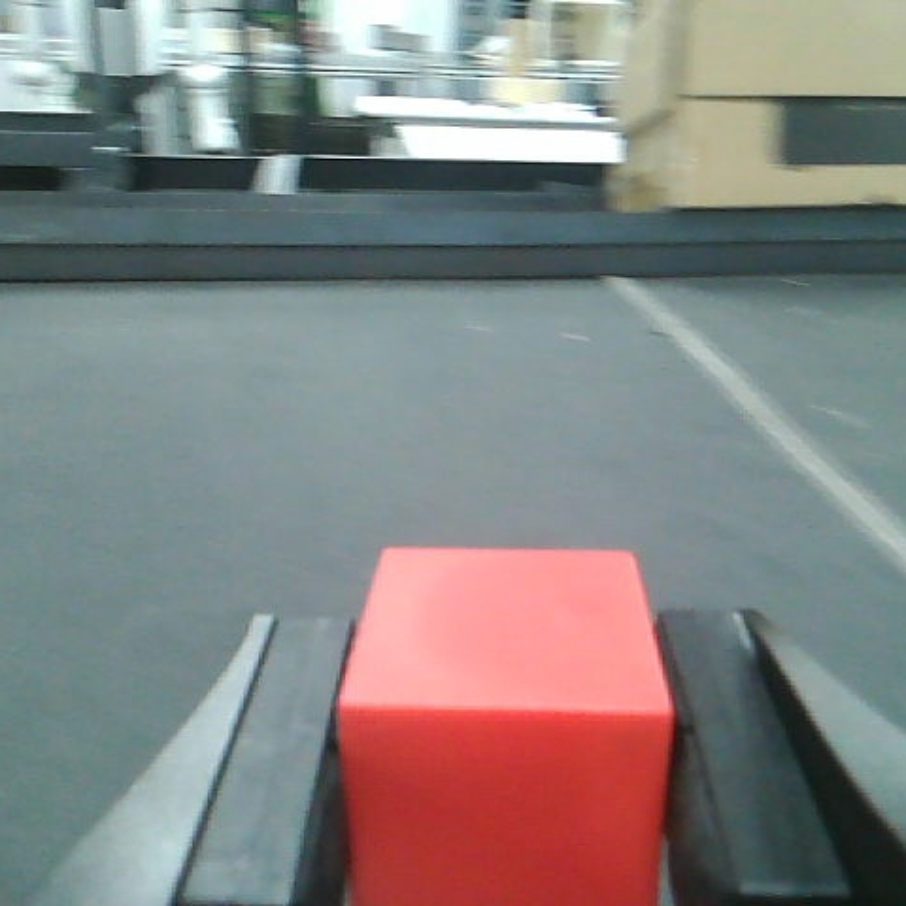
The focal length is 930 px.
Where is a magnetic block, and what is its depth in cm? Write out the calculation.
Pixel: (508, 716)
Edge pixels: (340, 727), (672, 727)
Apparent span = 672 − 340 = 332 px
Physical span ≈ 3.4 cm
Distance = focal length × physical span / apparent span = 930 × 3.4 / 332 = 9.5 cm
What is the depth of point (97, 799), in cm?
37.6
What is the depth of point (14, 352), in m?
0.819
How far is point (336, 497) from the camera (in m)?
0.608
